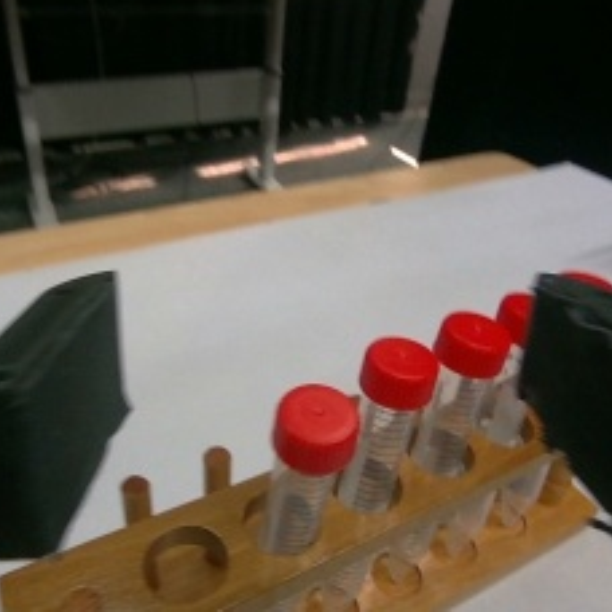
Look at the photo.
Tell me if the red cap near (318, 417) would slide into a 4.6 cm opening without touching the sides. Return a boolean.
true

Estimate the camera's range to the red cap near (318, 417). In centimetres, please.
13.5

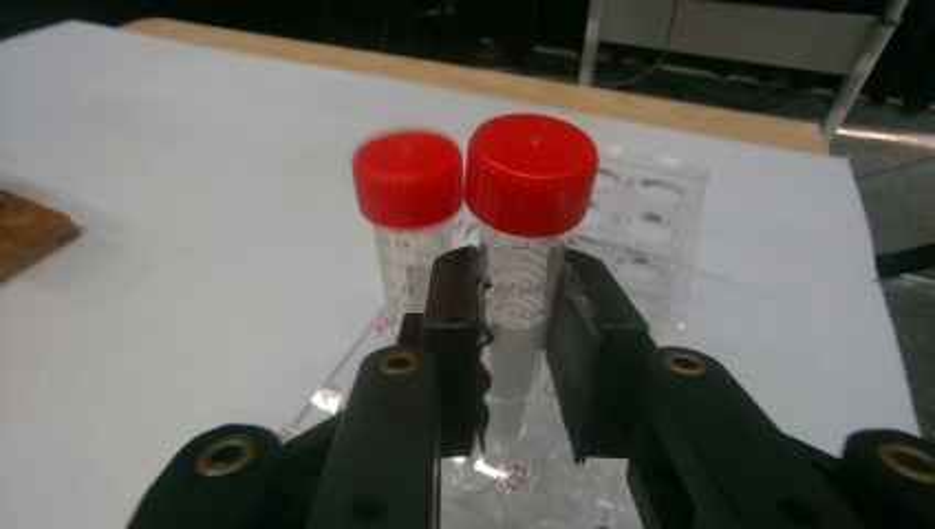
Estimate the camera's range to the red cap near (530, 150). In centimetres, please.
6.3

